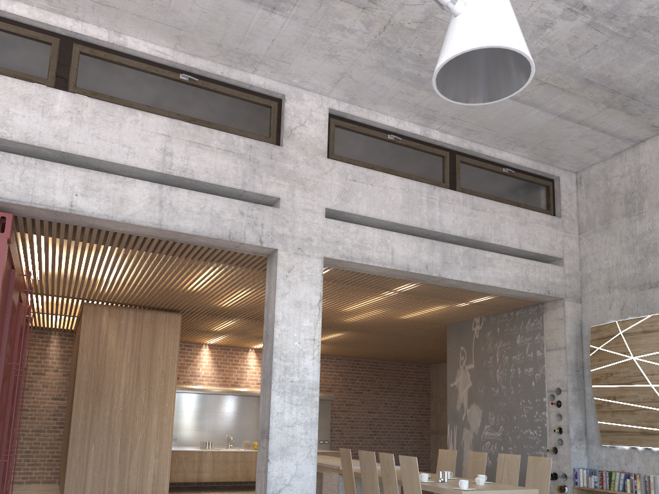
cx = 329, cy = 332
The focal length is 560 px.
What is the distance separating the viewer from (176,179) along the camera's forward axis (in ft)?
18.2

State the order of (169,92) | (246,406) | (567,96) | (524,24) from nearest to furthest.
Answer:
(524,24), (169,92), (567,96), (246,406)

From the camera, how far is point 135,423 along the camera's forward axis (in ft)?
28.5

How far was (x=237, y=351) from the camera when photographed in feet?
44.9

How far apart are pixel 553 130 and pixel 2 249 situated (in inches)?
244

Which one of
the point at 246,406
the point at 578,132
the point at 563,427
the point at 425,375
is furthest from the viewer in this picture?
the point at 425,375

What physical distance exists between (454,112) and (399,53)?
1.29 meters

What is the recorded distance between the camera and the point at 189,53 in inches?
224

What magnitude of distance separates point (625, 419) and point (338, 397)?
8.63m

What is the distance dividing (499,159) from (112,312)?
6085mm

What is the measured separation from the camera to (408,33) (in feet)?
17.4

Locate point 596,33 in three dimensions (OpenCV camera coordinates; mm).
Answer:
(2469, -2768, 5223)

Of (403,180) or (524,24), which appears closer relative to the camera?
(524,24)

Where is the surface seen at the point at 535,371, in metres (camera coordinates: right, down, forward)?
(2.89, 0.56, 7.94)

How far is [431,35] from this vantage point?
5318 millimetres

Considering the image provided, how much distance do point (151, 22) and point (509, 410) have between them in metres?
6.65

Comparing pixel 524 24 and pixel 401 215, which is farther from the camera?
pixel 401 215

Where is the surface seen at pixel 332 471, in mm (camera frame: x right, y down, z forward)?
(41, 1958, 7934)

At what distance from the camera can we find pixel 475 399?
8.99 metres

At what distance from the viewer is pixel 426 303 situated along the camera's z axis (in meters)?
8.23

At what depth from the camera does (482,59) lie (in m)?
2.42

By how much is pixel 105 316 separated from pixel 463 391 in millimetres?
5808

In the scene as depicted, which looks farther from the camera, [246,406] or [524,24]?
[246,406]
